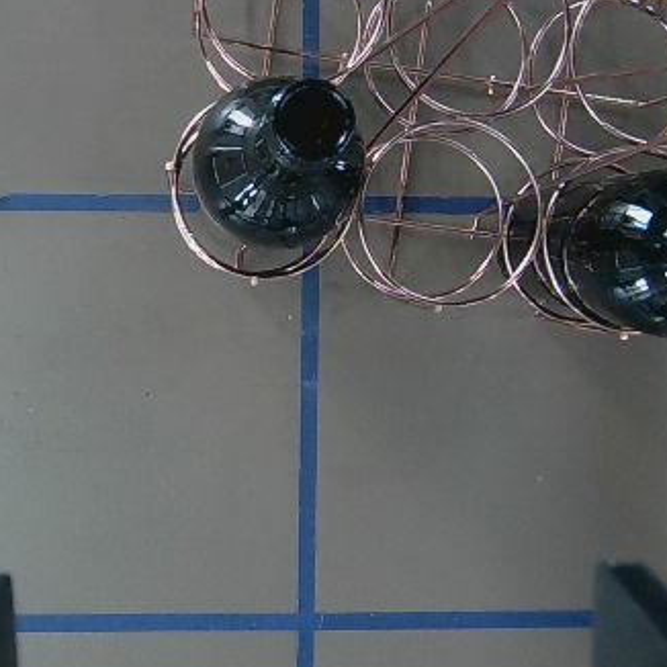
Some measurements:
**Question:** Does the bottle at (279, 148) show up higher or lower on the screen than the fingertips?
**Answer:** Higher

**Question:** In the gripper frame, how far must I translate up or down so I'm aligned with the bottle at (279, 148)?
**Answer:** Up: 2.9 inches

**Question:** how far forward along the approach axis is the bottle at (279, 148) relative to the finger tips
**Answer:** 5.5 inches

